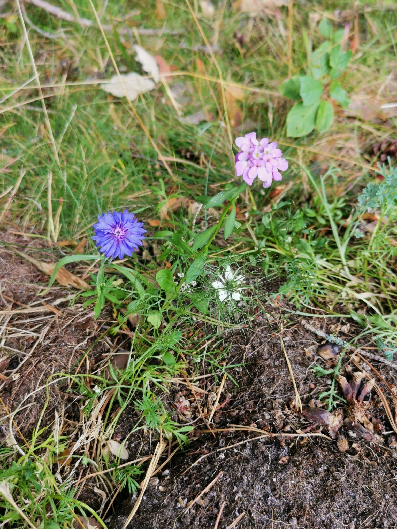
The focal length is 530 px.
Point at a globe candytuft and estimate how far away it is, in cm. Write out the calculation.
Pixel: (259, 160)
Edges: (235, 139), (280, 179)
Span in pixels = sqrt((280 - 235)^2 + (179 - 139)^2) = 60 px
Real span ≈ 4.0 cm
Distance from the camera = focal length * real span / span in pixels = 530 * 4.0 / 60 = 35.3 cm
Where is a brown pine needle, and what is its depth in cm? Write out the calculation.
Pixel: (292, 378)
Edges: (281, 336), (301, 411)
Span in pixels = sqrt((301 - 281)^2 + (411 - 336)^2) = 78 px
Real span ≈ 5.5 cm
Distance from the camera = focal length * real span / span in pixels = 530 * 5.5 / 78 = 37.4 cm
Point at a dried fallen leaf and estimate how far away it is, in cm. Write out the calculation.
Pixel: (60, 273)
Edges: (14, 250), (87, 288)
Span in pixels = sqrt((87 - 14)^2 + (288 - 250)^2) = 82 px
Real span ≈ 6.7 cm
Distance from the camera = focal length * real span / span in pixels = 530 * 6.7 / 82 = 43.3 cm
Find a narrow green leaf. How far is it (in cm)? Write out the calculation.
Pixel: (67, 262)
Edges: (39, 294), (101, 255)
Span in pixels = sqrt((101 - 39)^2 + (294 - 255)^2) = 73 px
Real span ≈ 5.0 cm
Distance from the camera = focal length * real span / span in pixels = 530 * 5.0 / 73 = 36.3 cm
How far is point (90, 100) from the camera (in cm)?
55.4
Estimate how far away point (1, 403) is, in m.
0.374
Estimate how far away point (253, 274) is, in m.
0.432
